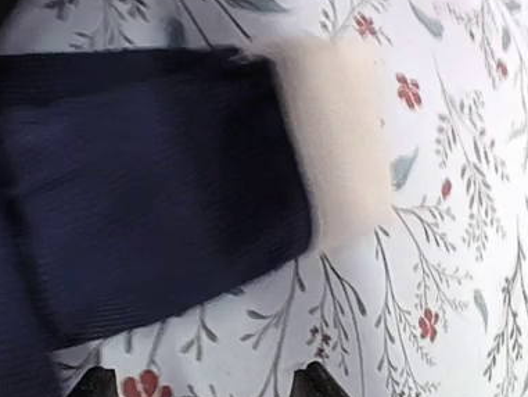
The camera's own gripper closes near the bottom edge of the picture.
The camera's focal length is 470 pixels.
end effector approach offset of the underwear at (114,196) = 4.4 centimetres
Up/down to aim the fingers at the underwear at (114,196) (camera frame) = up
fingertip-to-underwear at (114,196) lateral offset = left: 2.4 centimetres
